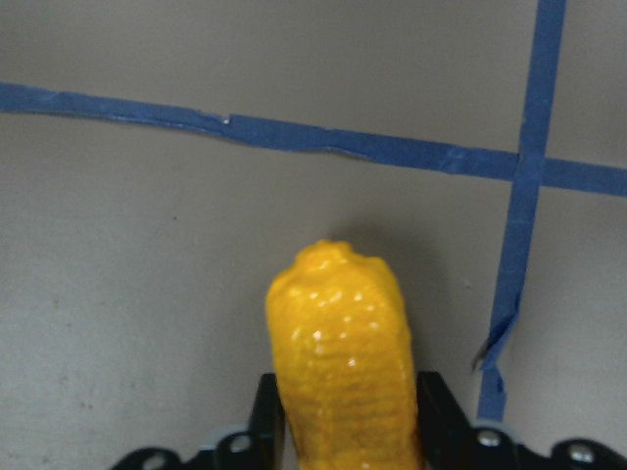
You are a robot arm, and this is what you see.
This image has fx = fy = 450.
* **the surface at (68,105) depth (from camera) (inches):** 6.0
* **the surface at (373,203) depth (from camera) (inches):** 6.2
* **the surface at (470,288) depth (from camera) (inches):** 6.3
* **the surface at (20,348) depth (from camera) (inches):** 6.2
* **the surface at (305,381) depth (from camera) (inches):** 5.0
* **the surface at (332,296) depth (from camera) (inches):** 5.0
